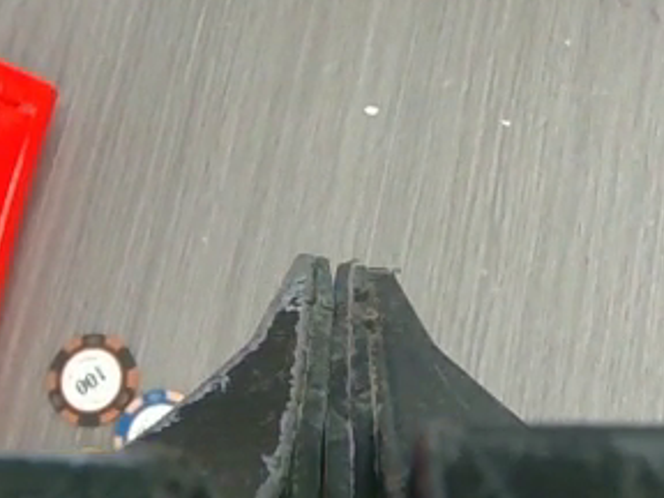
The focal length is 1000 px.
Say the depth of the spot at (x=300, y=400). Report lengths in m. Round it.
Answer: Around 0.09 m
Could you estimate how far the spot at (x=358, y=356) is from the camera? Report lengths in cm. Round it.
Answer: Around 10 cm
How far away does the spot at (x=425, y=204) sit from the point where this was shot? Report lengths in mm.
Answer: Around 448 mm
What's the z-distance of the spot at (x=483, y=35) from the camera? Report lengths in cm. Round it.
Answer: Around 46 cm
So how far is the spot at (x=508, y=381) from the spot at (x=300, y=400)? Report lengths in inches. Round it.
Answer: Around 14 in
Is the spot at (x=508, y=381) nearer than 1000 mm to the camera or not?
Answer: Yep
